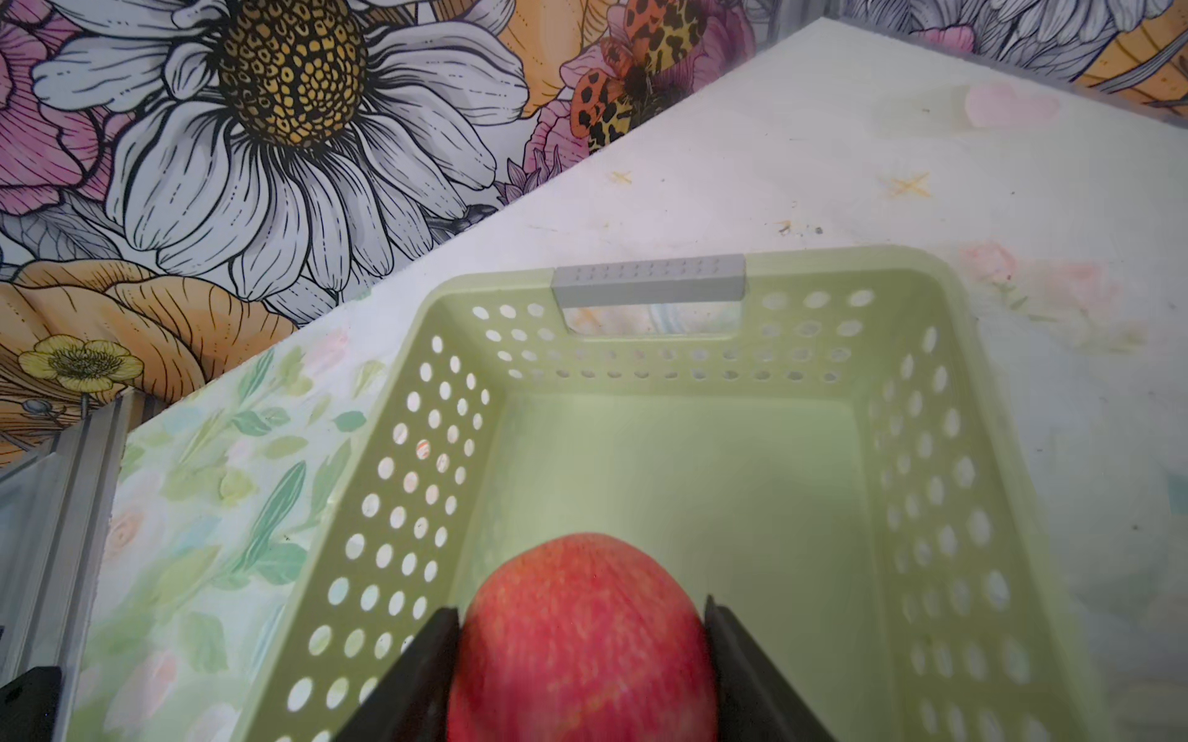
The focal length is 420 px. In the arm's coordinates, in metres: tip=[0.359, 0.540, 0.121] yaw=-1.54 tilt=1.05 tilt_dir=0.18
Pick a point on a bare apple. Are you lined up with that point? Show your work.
Bare apple: pixel (582, 642)
Where the gripper would land if lowered straight down: (585, 625)
Offset right in the picture ≈ 0.006 m
Offset up in the picture ≈ -0.005 m
Picture right, in the arm's axes = (cos(yaw), sin(yaw)) = (cos(-1.54), sin(-1.54)) = (0.031, -1.000)
Picture up, in the arm's axes = (-sin(yaw), cos(yaw)) = (1.000, 0.031)
Move = offset right × picture right + offset up × picture up = 0.006 × (0.031, -1.000) + (-0.005) × (1.000, 0.031) = (-0.005, -0.006) m
New position = tip + move = (0.359, 0.540) + (-0.005, -0.006) = (0.354, 0.534) m
Distance to move = √((-0.005)² + (-0.006)²) = 0.008 m
Lined up (within 0.02 m)? 0.008 < 0.02, so yes
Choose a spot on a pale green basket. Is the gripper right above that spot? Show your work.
Pale green basket: pixel (412, 489)
Where the gripper would land if lowered straight down: (585, 625)
Offset right in the picture ≈ -0.096 m
Offset up in the picture ≈ 0.056 m
Picture right, in the arm's axes = (cos(yaw), sin(yaw)) = (cos(-1.54), sin(-1.54)) = (0.031, -1.000)
Picture up, in the arm's axes = (-sin(yaw), cos(yaw)) = (1.000, 0.031)
Move = offset right × picture right + offset up × picture up = -0.096 × (0.031, -1.000) + 0.056 × (1.000, 0.031) = (0.053, 0.098) m
New position = tip + move = (0.359, 0.540) + (0.053, 0.098) = (0.412, 0.638) m
Distance to move = √(0.053² + 0.098²) = 0.111 m
Lined up (within 0.02 m)? 0.111 ≥ 0.02, so no
